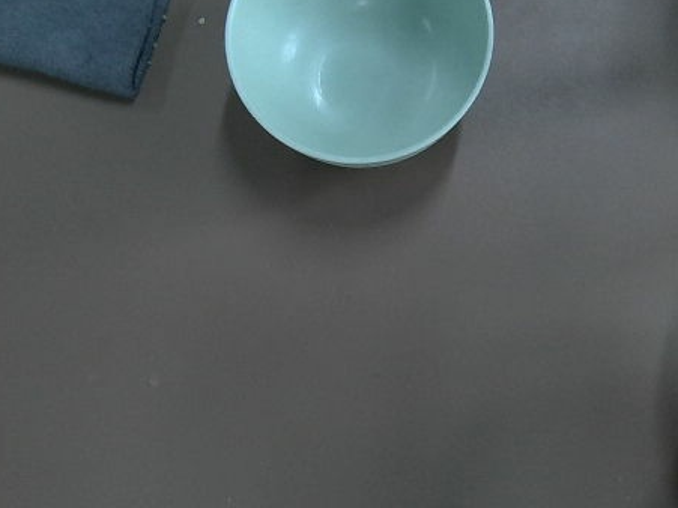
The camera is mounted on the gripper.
Q: Camera distance of point (522, 42)?
A: Approximately 39.9 centimeters.
Q: how far away is point (247, 399) from the camera in this shot
A: Its depth is about 38.5 centimeters.
Q: How much is the distance from point (522, 42) to point (550, 175)?
A: Around 8.0 centimeters.
